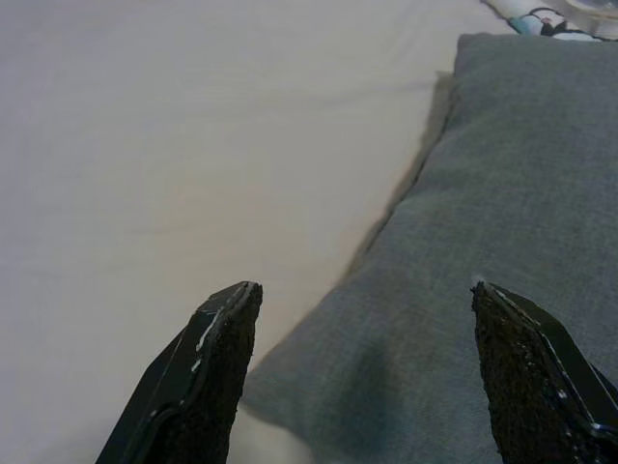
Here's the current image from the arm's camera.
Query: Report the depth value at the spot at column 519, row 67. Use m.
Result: Around 0.307 m.
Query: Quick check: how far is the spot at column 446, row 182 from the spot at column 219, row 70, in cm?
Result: Around 30.8 cm.
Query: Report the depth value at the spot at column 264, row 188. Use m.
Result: Around 0.329 m.
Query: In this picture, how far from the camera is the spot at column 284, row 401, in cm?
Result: Around 20.1 cm.
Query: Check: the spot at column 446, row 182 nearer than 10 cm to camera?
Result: No.
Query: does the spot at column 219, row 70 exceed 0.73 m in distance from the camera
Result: No.
